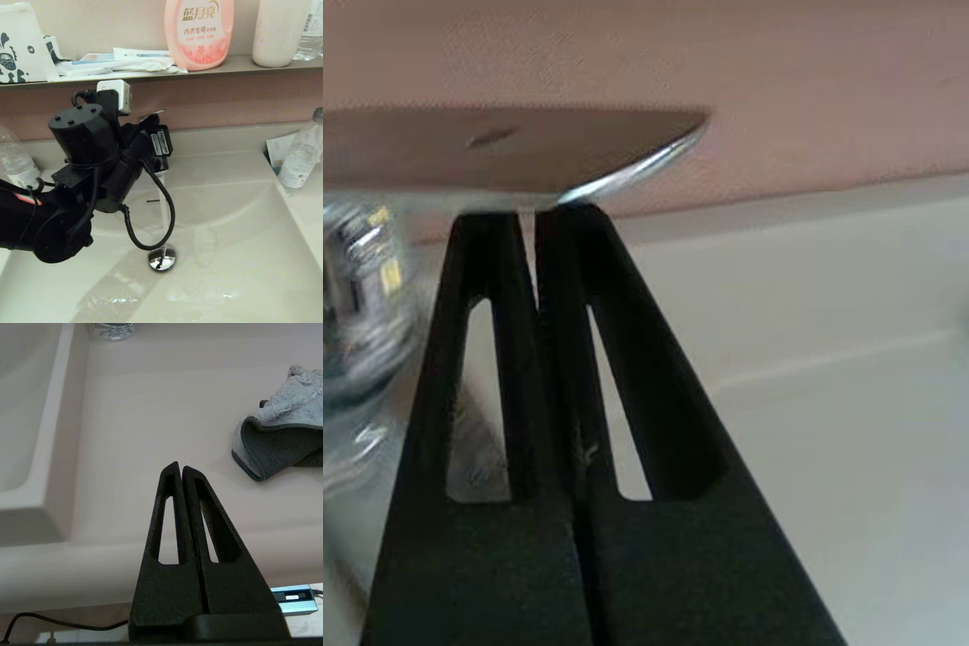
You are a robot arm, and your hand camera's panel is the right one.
What's farther from the viewpoint: point (x=569, y=68) or point (x=731, y=379)?
=> point (x=731, y=379)
Could you estimate how far point (x=945, y=587) is from the camera in mm? Roughly is fine.
=> approx. 355mm
I want the one farther from the camera, point (x=944, y=64) or point (x=422, y=71).
=> point (x=944, y=64)
I want to know how far point (x=906, y=617) is from the camera. [mm] Roughly is fine.
=> approx. 340mm
